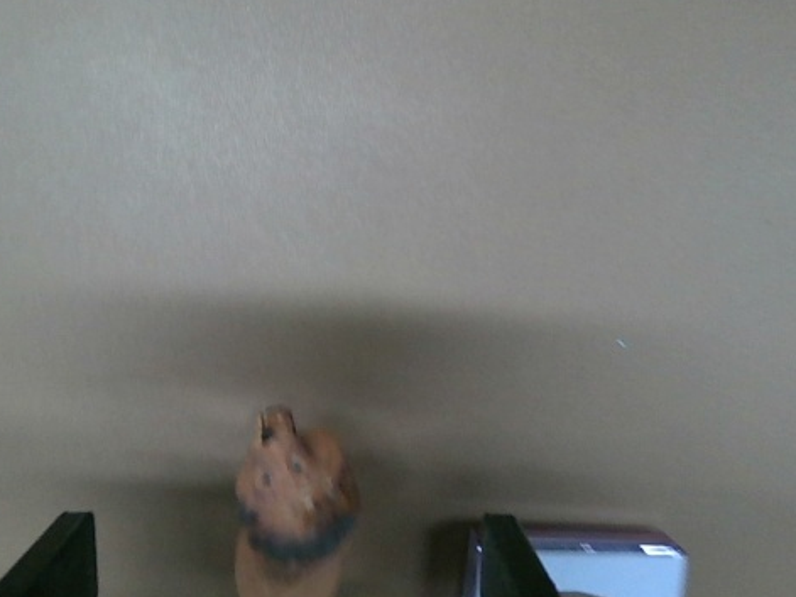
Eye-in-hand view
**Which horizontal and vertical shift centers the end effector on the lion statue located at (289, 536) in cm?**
left 0.0 cm, down 0.2 cm

